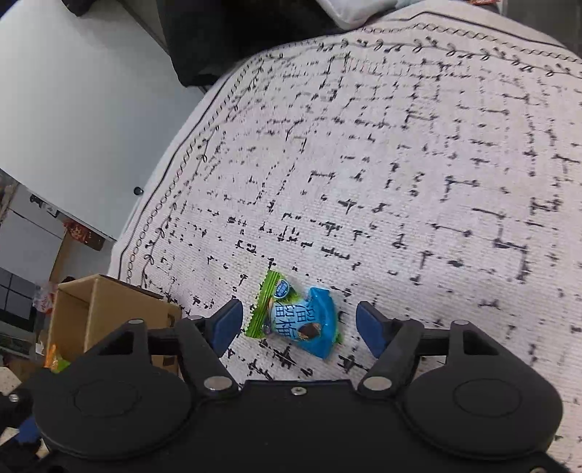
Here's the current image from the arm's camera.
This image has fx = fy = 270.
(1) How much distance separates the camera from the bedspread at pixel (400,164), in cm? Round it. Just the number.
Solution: 18
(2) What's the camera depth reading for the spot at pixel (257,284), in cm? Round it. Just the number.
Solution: 20
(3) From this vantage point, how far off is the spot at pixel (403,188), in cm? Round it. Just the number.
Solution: 18
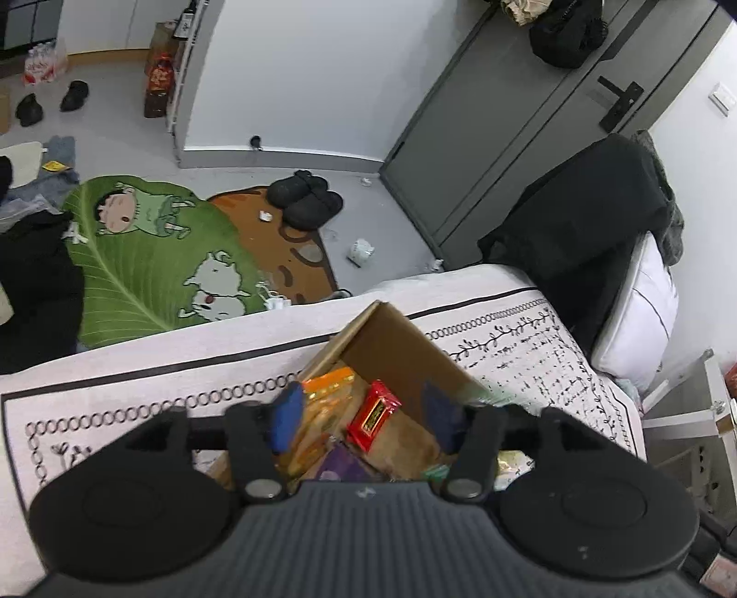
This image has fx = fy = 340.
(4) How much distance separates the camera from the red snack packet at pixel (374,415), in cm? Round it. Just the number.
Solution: 29
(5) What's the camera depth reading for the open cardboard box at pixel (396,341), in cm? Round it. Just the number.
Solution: 28
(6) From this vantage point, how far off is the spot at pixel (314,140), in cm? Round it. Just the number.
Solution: 120
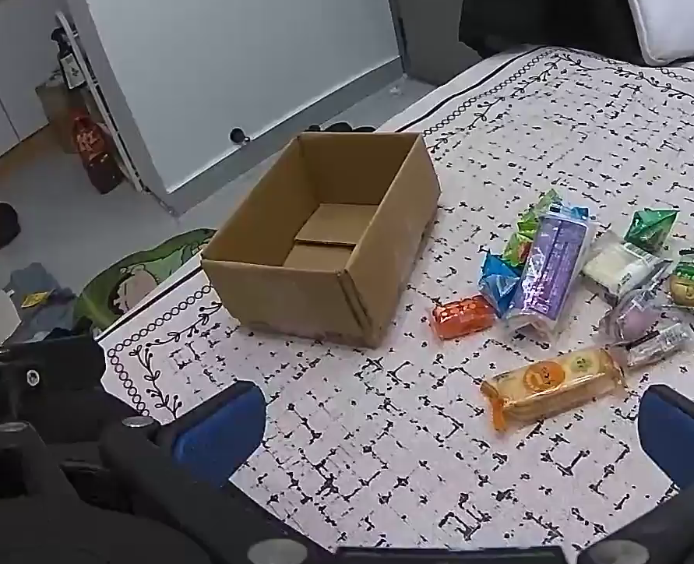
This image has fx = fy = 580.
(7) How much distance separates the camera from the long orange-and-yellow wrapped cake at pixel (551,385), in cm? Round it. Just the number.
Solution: 38
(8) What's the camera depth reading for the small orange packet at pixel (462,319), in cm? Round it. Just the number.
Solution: 47
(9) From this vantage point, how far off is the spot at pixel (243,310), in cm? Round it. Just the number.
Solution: 53
